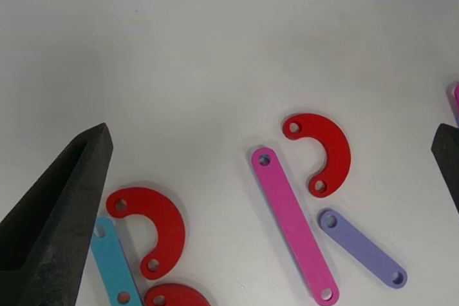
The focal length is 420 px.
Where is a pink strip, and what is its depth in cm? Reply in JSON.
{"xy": [314, 269], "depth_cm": 31.7}
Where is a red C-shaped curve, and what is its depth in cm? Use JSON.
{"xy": [311, 125], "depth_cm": 33.6}
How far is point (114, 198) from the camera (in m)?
0.307
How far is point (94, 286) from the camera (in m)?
0.307
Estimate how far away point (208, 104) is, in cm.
33.1
